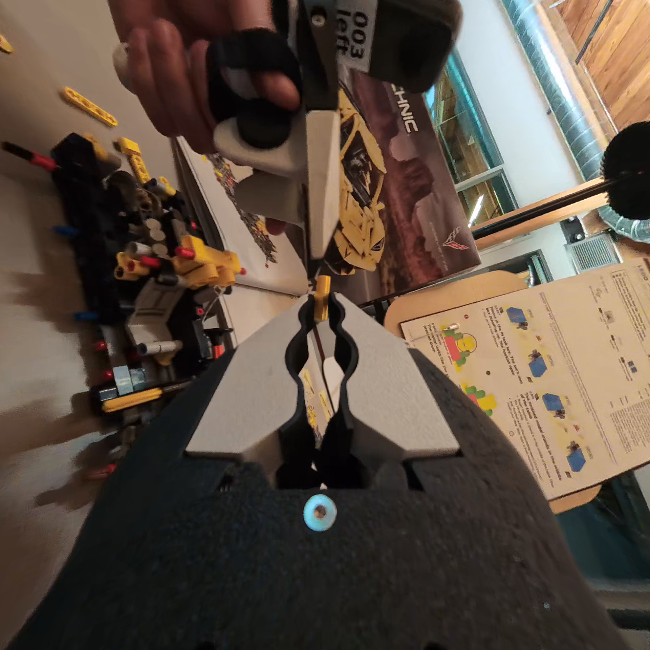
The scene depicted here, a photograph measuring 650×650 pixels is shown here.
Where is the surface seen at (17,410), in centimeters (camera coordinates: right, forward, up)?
(-12.7, 11.3, -3.5)

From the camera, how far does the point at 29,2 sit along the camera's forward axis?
17.3 cm

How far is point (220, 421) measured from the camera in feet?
0.231

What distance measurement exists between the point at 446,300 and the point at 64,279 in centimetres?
42.1

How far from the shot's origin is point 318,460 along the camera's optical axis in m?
0.179

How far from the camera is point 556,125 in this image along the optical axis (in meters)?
3.221

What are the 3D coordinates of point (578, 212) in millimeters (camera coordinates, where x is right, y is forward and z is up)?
(1991, 2143, 882)

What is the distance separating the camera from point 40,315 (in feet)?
0.425

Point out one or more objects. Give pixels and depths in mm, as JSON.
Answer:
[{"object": "small yellow peg", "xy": [322, 298], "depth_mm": 143}]

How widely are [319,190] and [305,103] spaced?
0.037 metres

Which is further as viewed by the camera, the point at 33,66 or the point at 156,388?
the point at 33,66

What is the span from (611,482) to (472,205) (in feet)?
12.889

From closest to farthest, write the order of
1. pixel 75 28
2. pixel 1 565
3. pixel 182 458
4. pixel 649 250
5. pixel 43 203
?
pixel 182 458 < pixel 1 565 < pixel 43 203 < pixel 75 28 < pixel 649 250

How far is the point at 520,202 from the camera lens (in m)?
3.314

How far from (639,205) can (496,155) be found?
2.935 m

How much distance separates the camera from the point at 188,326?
0.551 feet

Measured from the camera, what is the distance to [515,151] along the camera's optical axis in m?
3.373

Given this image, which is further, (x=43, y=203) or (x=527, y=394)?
(x=527, y=394)
